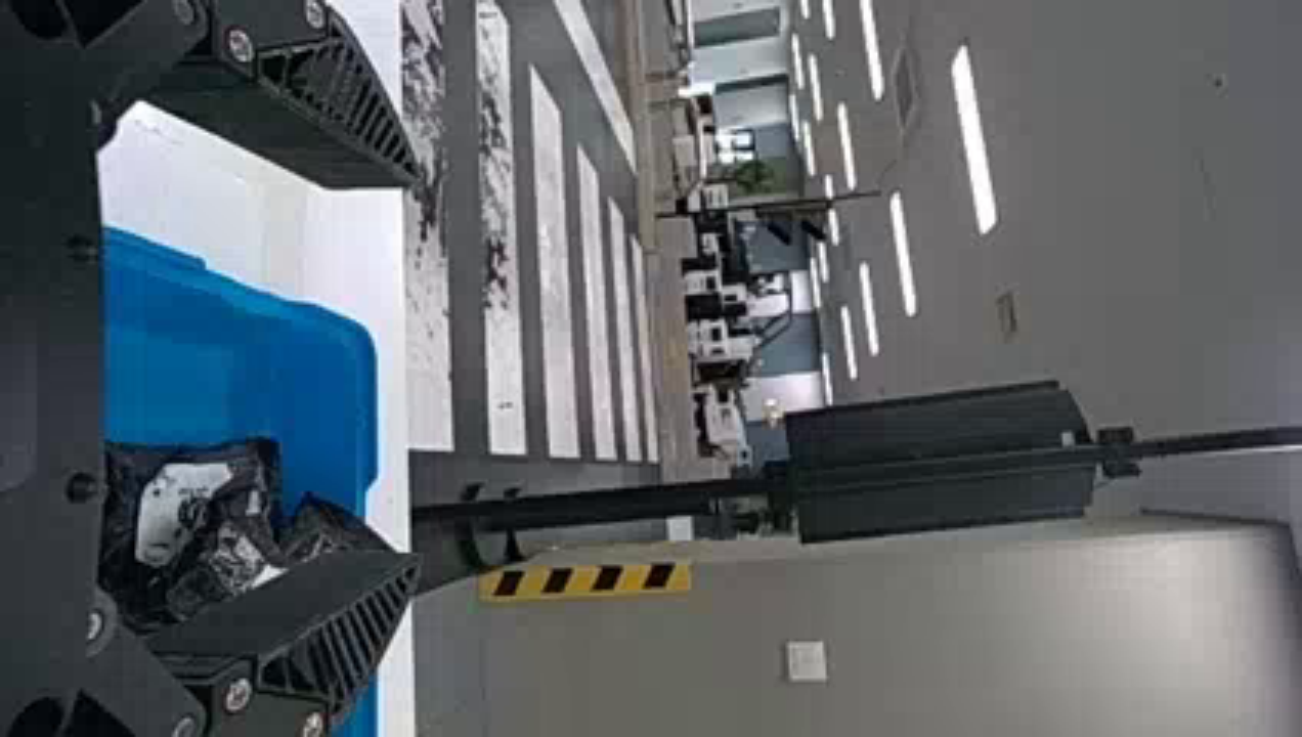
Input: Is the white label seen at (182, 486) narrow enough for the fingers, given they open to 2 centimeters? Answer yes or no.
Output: No.
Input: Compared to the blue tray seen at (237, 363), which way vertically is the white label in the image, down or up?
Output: down
